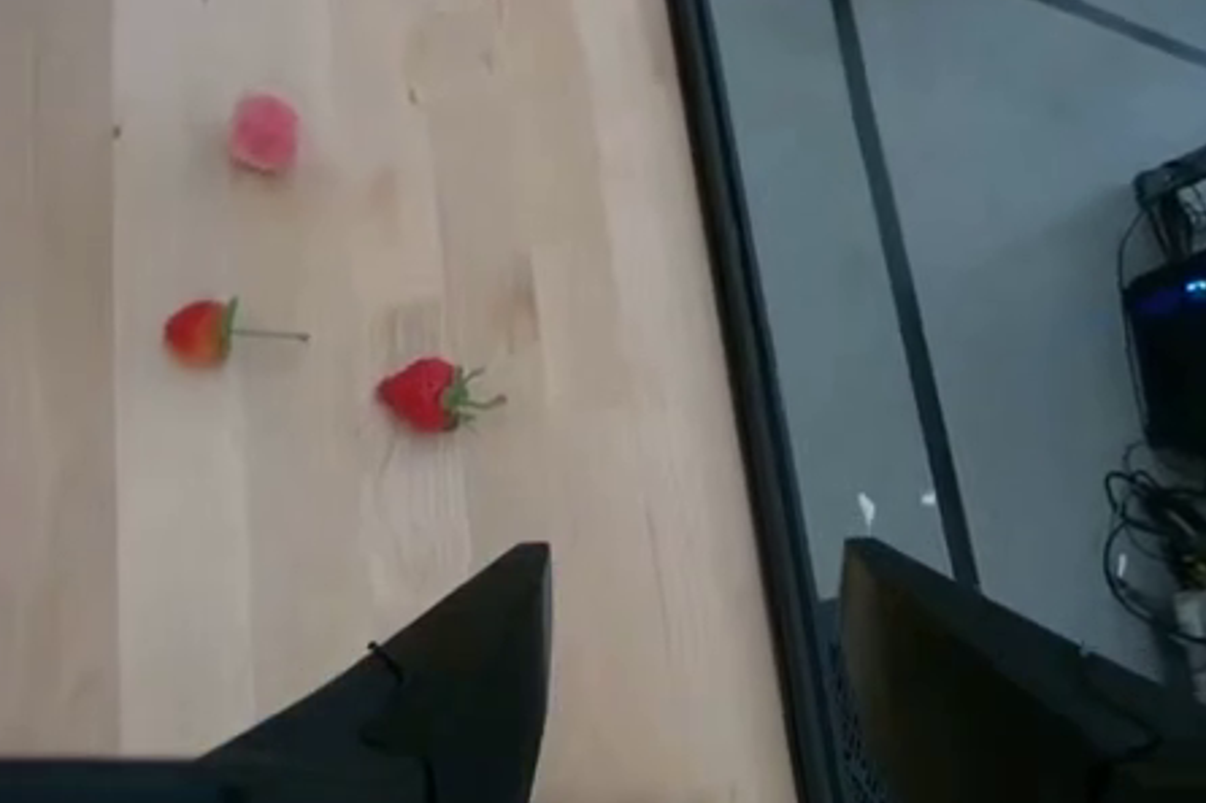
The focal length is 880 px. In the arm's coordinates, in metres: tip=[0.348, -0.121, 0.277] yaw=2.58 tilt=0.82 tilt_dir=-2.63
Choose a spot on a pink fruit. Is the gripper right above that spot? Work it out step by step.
Pink fruit: at (266, 120)
Going straight down, the gripper lands at: (306, 683)
Gap right in the image ≈ -0.048 m
Gap up in the image ≈ 0.234 m
Image right, in the arm's axes = (cos(yaw), sin(yaw)) = (cos(2.58), sin(2.58)) = (-0.846, 0.533)
Image up, in the arm's axes = (-sin(yaw), cos(yaw)) = (-0.533, -0.846)
Move = gap right * image right + gap up * image up = -0.048 * (-0.846, 0.533) + 0.234 * (-0.533, -0.846) = (-0.084, -0.224) m
Goal = tip + move = (0.348, -0.121) + (-0.084, -0.224) = (0.264, -0.345) m
Distance to move = sqrt((-0.084)^2 + (-0.224)^2) = 0.239 m
Lined up (within 0.02 m)? 0.239 >= 0.02, so no
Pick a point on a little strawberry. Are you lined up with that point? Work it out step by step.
Little strawberry: at (423, 393)
Going straight down, the gripper lands at: (306, 683)
Gap right in the image ≈ 0.032 m
Gap up in the image ≈ 0.120 m
Image right, in the arm's axes = (cos(yaw), sin(yaw)) = (cos(2.58), sin(2.58)) = (-0.846, 0.533)
Image up, in the arm's axes = (-sin(yaw), cos(yaw)) = (-0.533, -0.846)
Move = gap right * image right + gap up * image up = 0.032 * (-0.846, 0.533) + 0.120 * (-0.533, -0.846) = (-0.091, -0.084) m
Goal = tip + move = (0.348, -0.121) + (-0.091, -0.084) = (0.257, -0.205) m
Distance to move = sqrt((-0.091)^2 + (-0.084)^2) = 0.124 m
Lined up (within 0.02 m)? 0.124 >= 0.02, so no
